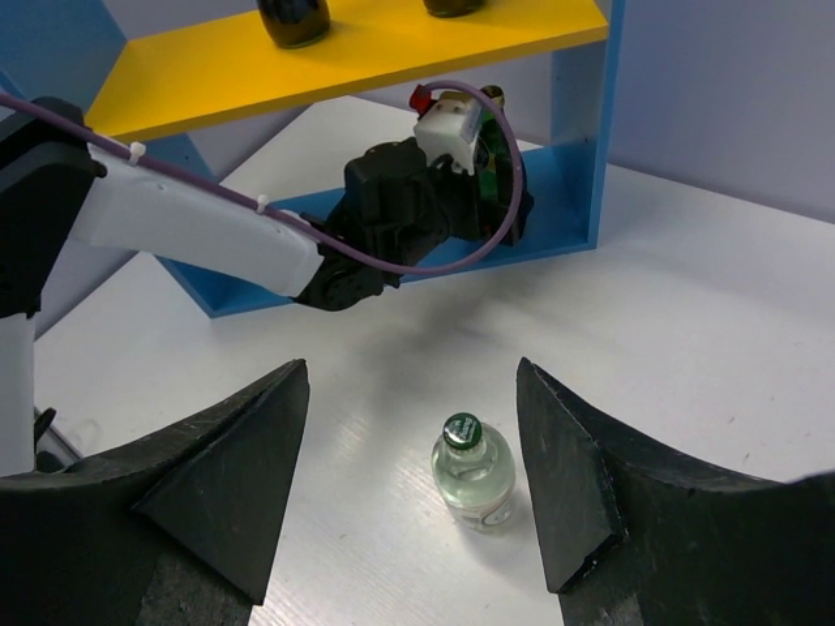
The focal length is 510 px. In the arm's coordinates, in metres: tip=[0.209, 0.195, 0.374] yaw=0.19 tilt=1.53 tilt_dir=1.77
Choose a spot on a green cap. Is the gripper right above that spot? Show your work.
Green cap: pixel (462, 429)
Going straight down, the gripper lands at: (508, 587)
Offset right in the picture ≈ -0.013 m
Offset up in the picture ≈ 0.072 m
Picture right, in the arm's axes = (cos(yaw), sin(yaw)) = (cos(0.19), sin(0.19)) = (0.982, 0.189)
Picture up, in the arm's axes = (-sin(yaw), cos(yaw)) = (-0.189, 0.982)
Move = offset right * picture right + offset up * picture up = -0.013 * (0.982, 0.189) + 0.072 * (-0.189, 0.982) = (-0.026, 0.068) m
New position = tip + move = (0.209, 0.195) + (-0.026, 0.068) = (0.183, 0.263) m
Length of the move = sqrt((-0.026)^2 + 0.068^2) = 0.073 m
Lined up (within 0.02 m)? 0.073 >= 0.02, so no
